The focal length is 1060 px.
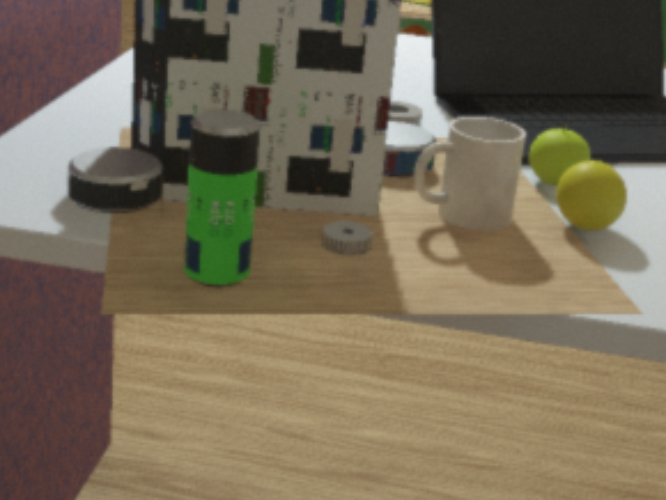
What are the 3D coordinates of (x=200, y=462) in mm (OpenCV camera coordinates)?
(-253, 404, 2100)

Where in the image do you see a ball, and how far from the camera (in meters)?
(591, 196), 0.979 meters

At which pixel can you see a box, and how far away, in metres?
(288,33), 0.927 metres

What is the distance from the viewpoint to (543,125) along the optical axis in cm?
126.8

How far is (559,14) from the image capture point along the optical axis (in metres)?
1.397

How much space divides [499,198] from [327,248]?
176 millimetres

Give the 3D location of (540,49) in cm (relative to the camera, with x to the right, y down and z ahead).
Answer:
(27.8, -26.8, 139.2)

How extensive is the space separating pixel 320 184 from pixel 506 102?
1.449ft

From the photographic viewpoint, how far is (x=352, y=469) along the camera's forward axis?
6.959ft

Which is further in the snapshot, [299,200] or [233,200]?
[299,200]

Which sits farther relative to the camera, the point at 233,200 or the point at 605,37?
the point at 605,37

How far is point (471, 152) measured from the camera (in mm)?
968

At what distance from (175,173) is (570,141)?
0.408m

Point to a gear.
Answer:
(347, 237)

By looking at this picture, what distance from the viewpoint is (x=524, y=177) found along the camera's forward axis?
1136 mm

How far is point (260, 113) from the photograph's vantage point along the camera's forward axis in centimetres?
95.9

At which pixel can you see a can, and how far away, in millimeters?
(115,180), 944 millimeters

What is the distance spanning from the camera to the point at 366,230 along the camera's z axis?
0.942 m

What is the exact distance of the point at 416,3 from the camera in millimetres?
2776

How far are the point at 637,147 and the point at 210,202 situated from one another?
0.612m
